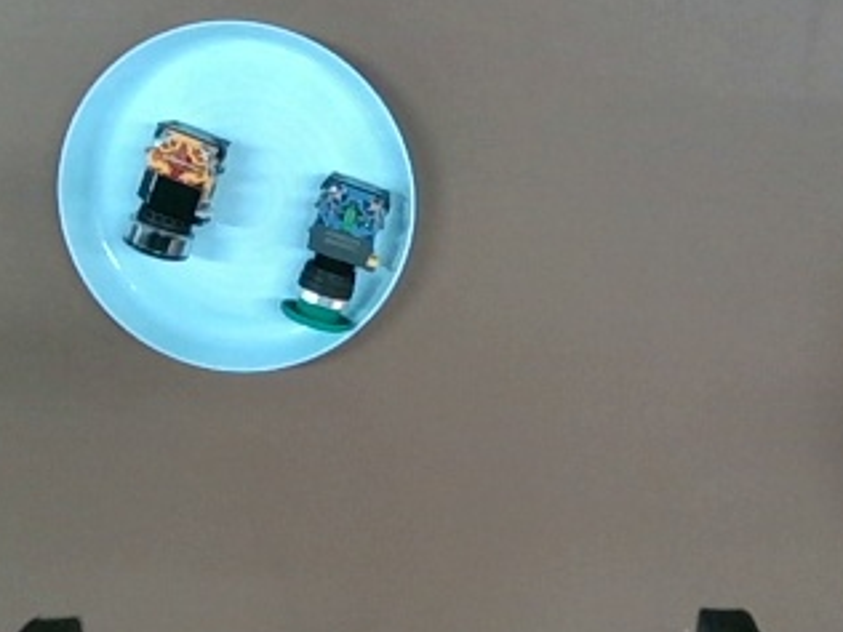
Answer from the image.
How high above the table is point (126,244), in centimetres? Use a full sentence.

Point (126,244) is 0.0 centimetres above the table.

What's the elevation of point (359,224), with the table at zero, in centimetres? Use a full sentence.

Relative to the table, the height of point (359,224) is 2.8 centimetres.

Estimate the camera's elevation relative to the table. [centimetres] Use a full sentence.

The camera is 54.9 centimetres above the table.

